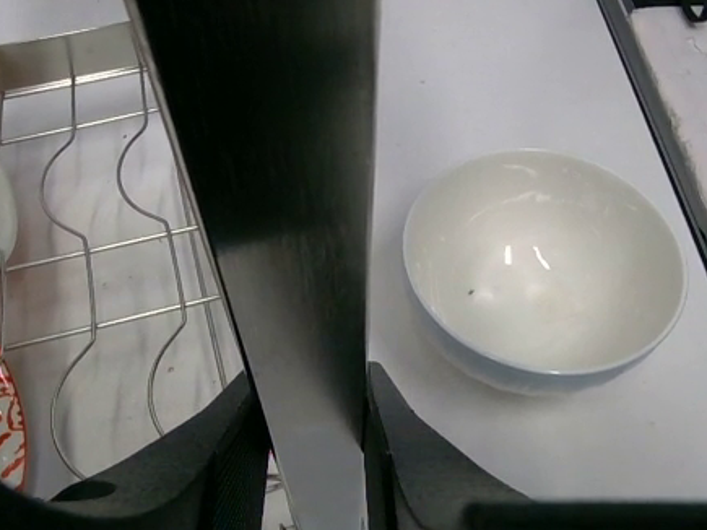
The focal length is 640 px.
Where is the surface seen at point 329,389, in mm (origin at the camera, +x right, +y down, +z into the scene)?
(-4, 22, 111)

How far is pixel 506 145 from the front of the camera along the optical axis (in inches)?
15.55

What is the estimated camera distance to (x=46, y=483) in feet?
0.889

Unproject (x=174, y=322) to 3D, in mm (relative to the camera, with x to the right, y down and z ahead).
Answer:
(-91, 29, 320)

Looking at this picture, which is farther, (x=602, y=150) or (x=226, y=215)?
(x=602, y=150)

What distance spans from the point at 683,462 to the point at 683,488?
0.039ft

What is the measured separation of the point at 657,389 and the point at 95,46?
15.02 inches

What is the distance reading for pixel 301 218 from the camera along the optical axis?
74 millimetres

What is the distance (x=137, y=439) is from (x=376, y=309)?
13.1 cm

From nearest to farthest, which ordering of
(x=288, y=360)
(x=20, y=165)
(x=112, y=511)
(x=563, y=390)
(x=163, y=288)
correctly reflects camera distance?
1. (x=112, y=511)
2. (x=288, y=360)
3. (x=563, y=390)
4. (x=163, y=288)
5. (x=20, y=165)

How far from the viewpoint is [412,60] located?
0.439m

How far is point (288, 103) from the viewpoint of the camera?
0.062 m

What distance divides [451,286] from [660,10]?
0.292m

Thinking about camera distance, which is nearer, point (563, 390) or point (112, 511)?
point (112, 511)

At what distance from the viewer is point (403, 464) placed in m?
0.087

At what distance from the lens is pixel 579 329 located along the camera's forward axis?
30.6cm

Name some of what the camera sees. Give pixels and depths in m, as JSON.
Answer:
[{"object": "loose white bowl", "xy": [542, 269], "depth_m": 0.327}]

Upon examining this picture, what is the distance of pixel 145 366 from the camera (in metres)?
0.305
